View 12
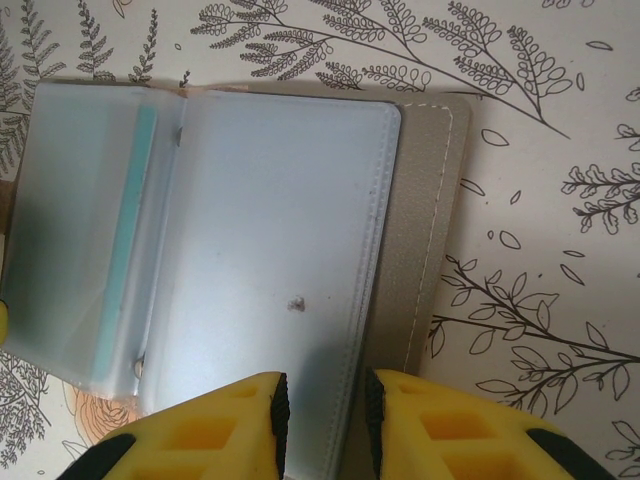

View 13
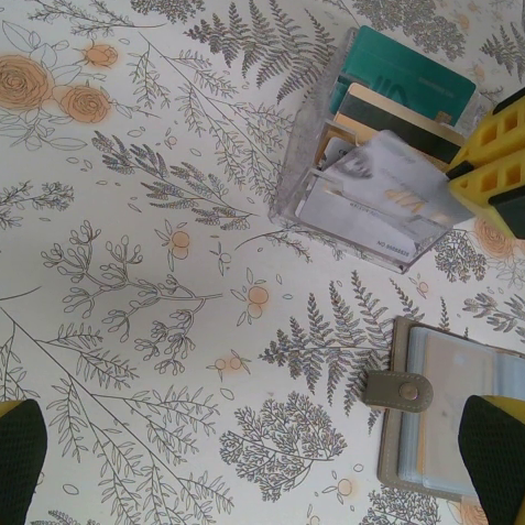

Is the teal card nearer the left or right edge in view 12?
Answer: left
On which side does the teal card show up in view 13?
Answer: right
